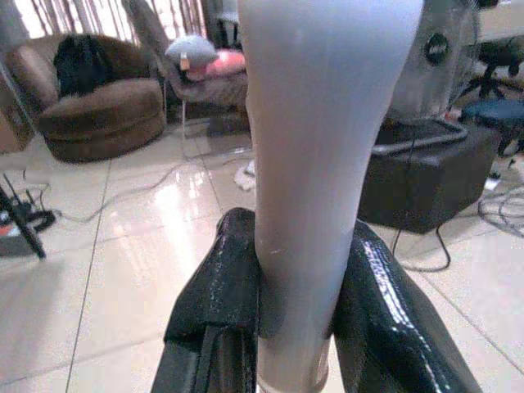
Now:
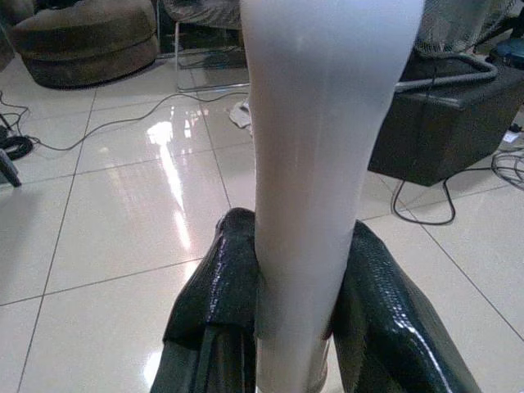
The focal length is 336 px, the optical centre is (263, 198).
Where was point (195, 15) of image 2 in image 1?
[199, 95]
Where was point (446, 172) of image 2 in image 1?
[437, 220]
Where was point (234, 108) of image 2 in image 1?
[238, 173]
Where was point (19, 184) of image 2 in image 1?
[44, 255]
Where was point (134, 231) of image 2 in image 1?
[153, 294]
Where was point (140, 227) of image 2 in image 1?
[158, 290]
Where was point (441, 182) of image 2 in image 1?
[434, 231]
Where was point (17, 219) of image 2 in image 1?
[43, 289]
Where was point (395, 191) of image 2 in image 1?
[393, 242]
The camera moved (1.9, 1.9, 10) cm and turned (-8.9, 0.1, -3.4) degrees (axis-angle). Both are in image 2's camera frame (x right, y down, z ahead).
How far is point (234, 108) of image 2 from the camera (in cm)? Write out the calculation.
Same point in image 1: (238, 173)
Lens distortion: small
With the camera's turn undone = (238, 173) rotated by (8.9, -0.1, 3.4) degrees = (240, 118)
Parallax in y = 118 - 108 = 10 px
Pixels from centre = 118 - 198 = -80 px
Depth = (focal length * move down - pixels from centre * move ahead) / parallax = (336 * 1.9 - (-80) * 10) / 10 = (638.4 - (-800)) / 10 = 1438.4 / 10 = 143.8 cm
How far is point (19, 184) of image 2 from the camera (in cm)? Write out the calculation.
Same point in image 1: (44, 255)
Lens distortion: small
With the camera's turn undone = (44, 255) rotated by (8.9, -0.1, 3.4) degrees = (44, 189)
Parallax in x = 44 - 19 = 25 px
Pixels from centre = 44 - 263 = -219 px
Depth = (focal length * move right - pixels from centre * move ahead) / parallax = (336 * 1.9 - (-219) * 10) / 25 = (638.4 - (-2190)) / 25 = 2828.4 / 25 = 113.1 cm
